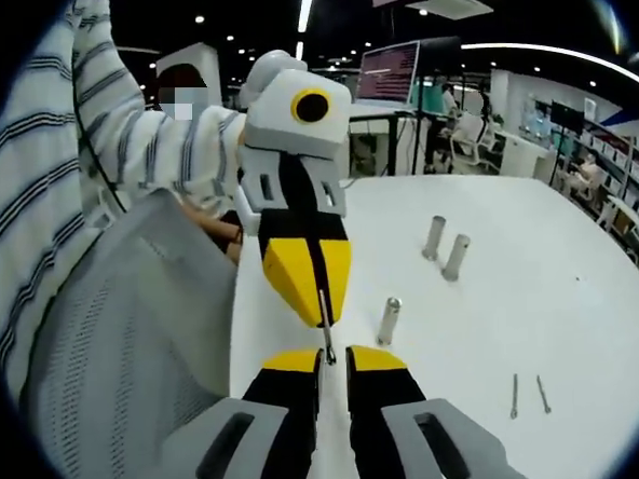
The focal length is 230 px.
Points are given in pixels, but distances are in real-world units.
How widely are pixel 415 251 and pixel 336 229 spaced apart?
228 mm

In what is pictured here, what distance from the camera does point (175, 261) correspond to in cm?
22.8

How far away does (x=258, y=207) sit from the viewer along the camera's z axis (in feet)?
0.410

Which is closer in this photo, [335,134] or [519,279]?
[335,134]

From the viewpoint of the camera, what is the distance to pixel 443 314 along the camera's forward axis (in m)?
0.226

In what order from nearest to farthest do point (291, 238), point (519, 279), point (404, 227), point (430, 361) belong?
point (291, 238)
point (430, 361)
point (519, 279)
point (404, 227)

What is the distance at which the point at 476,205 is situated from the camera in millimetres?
438

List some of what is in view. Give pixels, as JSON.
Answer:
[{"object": "held cotter pin", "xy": [326, 327]}]

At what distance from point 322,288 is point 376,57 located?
2.886 feet

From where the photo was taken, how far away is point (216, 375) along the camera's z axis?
19.8 cm

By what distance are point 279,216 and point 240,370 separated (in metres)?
0.164

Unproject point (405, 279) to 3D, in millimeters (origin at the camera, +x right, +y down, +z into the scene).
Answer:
(110, 52, 277)

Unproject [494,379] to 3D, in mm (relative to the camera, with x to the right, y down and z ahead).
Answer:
(176, 140, 146)

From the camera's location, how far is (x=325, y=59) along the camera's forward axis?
161.33 inches

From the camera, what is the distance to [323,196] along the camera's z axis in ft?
0.500

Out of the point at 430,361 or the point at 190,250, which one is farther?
the point at 190,250

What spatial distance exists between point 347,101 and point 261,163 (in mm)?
73

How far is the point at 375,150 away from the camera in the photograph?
2.260 m
